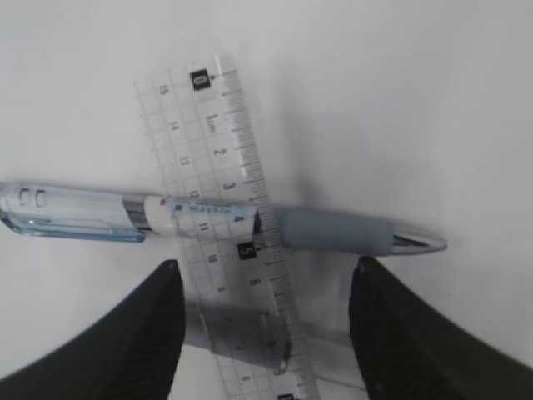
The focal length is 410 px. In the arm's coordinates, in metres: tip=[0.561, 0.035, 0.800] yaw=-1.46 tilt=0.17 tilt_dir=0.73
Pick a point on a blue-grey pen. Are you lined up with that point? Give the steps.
Blue-grey pen: pixel (329, 229)
Spot straight below the gripper: (265, 265)
Gap right in the image ≈ 0.019 m
Gap up in the image ≈ 0.013 m
Image right, in the arm's axes = (cos(yaw), sin(yaw)) = (cos(-1.46), sin(-1.46)) = (0.111, -0.994)
Image up, in the arm's axes = (-sin(yaw), cos(yaw)) = (0.994, 0.111)
Move = gap right × image right + gap up × image up = 0.019 × (0.111, -0.994) + 0.013 × (0.994, 0.111) = (0.015, -0.017) m
Target = tip + move = (0.561, 0.035) + (0.015, -0.017) = (0.576, 0.018) m
Length of the move = √(0.015² + (-0.017)²) = 0.023 m
Lined up (within 0.02 m)? 0.023 ≥ 0.02, so no
